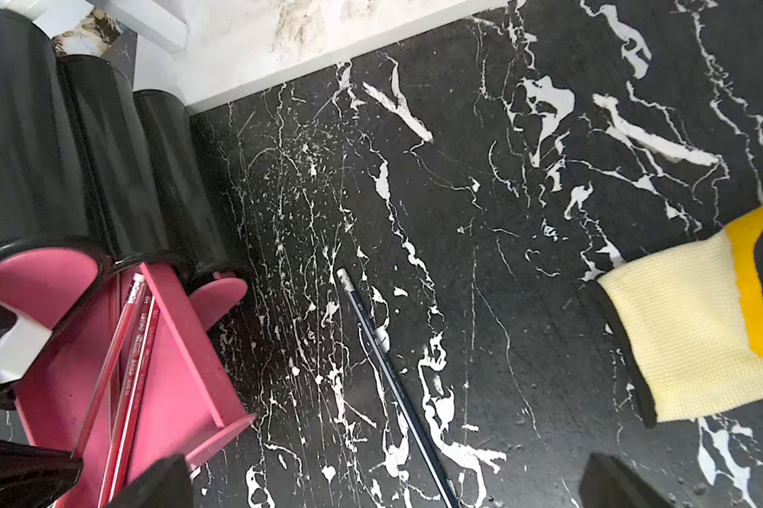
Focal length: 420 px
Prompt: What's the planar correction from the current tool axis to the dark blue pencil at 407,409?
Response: Right by 1 cm; down by 13 cm.

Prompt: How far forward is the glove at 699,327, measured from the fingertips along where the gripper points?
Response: Around 11 cm.

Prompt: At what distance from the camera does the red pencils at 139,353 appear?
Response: Around 31 cm.

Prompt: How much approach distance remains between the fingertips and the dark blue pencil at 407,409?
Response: Around 14 cm.

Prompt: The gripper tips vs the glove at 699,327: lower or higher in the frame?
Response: Lower.

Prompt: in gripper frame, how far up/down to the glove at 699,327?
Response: Down by 4 cm.

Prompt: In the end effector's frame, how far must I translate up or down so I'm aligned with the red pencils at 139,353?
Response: Down by 12 cm.

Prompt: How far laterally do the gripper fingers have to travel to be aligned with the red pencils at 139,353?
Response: Left by 19 cm.

